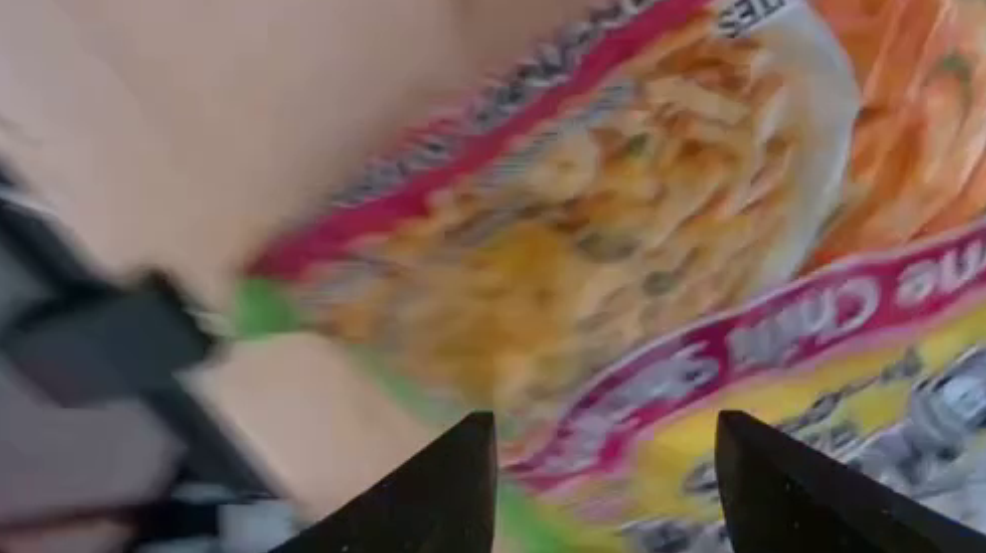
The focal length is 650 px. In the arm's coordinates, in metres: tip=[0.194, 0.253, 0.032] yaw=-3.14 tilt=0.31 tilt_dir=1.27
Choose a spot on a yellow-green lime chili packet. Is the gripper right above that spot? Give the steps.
Yellow-green lime chili packet: at (721, 260)
Spot straight below the gripper: (616, 367)
Error right in the image ≈ 0.017 m
Error up in the image ≈ 0.023 m
Image right, in the arm's axes = (cos(yaw), sin(yaw)) = (cos(-3.14), sin(-3.14)) = (-1.000, -0.002)
Image up, in the arm's axes = (-sin(yaw), cos(yaw)) = (0.002, -1.000)
Move = error right * image right + error up * image up = 0.017 * (-1.000, -0.002) + 0.023 * (0.002, -1.000) = (-0.017, -0.023) m
New position = tip + move = (0.194, 0.253) + (-0.017, -0.023) = (0.177, 0.230) m
Distance to move = sqrt((-0.017)^2 + (-0.023)^2) = 0.029 m
Lined up (within 0.02 m)? 0.029 >= 0.02, so no
